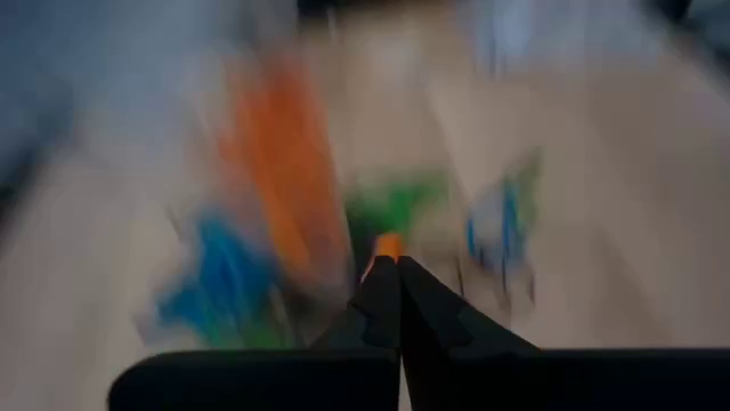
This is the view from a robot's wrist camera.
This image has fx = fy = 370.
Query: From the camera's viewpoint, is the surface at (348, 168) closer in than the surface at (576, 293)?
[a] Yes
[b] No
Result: [b] No
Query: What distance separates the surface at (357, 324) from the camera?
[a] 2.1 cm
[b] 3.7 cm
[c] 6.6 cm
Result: [c] 6.6 cm
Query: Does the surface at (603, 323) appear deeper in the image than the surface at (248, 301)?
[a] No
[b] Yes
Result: [a] No
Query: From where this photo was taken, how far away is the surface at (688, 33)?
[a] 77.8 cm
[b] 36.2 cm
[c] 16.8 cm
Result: [b] 36.2 cm
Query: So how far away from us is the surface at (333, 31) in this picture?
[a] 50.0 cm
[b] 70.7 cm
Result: [a] 50.0 cm
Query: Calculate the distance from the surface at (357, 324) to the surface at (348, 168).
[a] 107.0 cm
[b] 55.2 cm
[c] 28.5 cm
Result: [c] 28.5 cm
